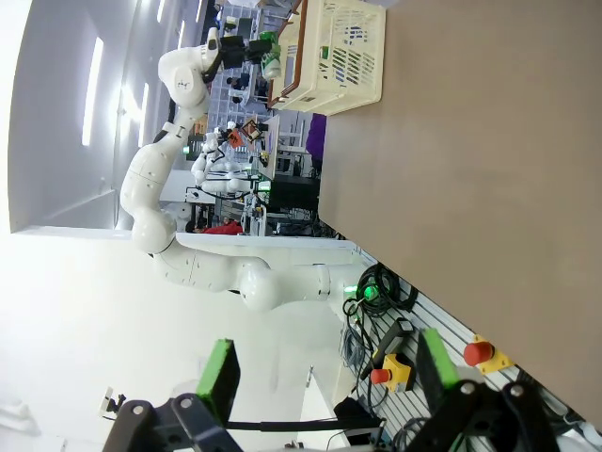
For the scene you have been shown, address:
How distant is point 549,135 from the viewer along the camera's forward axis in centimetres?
31.7

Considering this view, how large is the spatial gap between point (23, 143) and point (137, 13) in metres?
2.64

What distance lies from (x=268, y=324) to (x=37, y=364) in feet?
5.23

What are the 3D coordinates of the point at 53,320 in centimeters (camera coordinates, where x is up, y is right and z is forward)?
(-53.7, -149.0, 162.2)

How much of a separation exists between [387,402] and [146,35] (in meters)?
4.74

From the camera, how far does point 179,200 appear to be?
5798 millimetres

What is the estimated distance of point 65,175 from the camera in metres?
2.26

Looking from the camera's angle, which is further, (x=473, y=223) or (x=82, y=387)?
(x=82, y=387)

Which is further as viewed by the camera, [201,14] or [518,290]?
[201,14]

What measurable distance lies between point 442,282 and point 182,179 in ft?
19.09

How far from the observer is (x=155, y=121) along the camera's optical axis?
4981 mm

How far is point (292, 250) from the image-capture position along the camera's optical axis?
2.01 m

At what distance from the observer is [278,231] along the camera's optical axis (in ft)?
12.43

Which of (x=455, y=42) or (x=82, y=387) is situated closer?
(x=455, y=42)

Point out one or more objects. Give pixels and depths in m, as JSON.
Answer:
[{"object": "Shopping basket", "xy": [339, 48], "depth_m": 0.683}]

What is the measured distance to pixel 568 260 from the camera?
29.3cm

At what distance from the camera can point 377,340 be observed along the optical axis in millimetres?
927

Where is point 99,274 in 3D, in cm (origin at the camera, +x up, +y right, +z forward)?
(-24.1, -112.8, 167.1)
